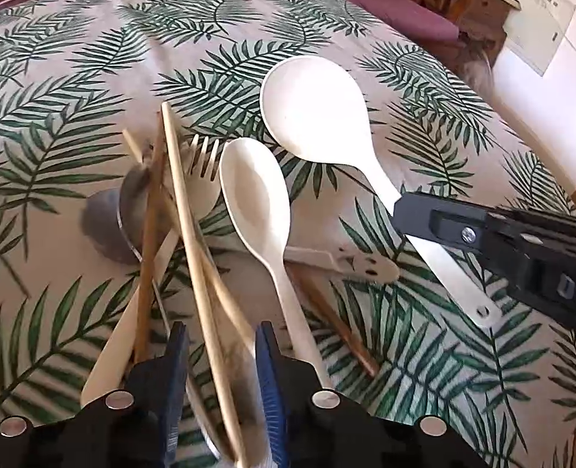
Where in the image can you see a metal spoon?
(111, 223)

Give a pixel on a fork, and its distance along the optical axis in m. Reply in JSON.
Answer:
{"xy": [203, 155], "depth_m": 0.182}

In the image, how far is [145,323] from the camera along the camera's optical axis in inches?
5.26

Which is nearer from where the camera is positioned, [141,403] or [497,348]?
[141,403]

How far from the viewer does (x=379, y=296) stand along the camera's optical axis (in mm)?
176

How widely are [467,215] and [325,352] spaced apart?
3.30 inches

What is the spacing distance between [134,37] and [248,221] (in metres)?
0.26

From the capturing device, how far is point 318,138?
0.18 metres

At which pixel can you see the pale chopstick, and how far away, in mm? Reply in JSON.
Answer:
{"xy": [192, 255], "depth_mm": 149}

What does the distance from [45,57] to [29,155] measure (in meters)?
0.15

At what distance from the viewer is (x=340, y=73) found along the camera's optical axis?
0.537 feet

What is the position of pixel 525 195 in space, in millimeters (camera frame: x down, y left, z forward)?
(-36, -220, 272)

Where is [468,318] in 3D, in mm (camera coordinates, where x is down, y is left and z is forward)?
(46, -105, 181)

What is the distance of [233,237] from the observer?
17.7 cm

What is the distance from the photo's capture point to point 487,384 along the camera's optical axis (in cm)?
16.0

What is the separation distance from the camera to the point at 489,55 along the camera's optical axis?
133.9 cm

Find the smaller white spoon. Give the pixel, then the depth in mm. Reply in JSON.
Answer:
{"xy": [257, 203], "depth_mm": 172}

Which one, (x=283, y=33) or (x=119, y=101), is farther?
(x=283, y=33)

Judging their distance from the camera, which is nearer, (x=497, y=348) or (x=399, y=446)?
(x=399, y=446)

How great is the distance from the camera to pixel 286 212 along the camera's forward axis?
172mm

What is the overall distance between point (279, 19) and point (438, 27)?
0.79 metres
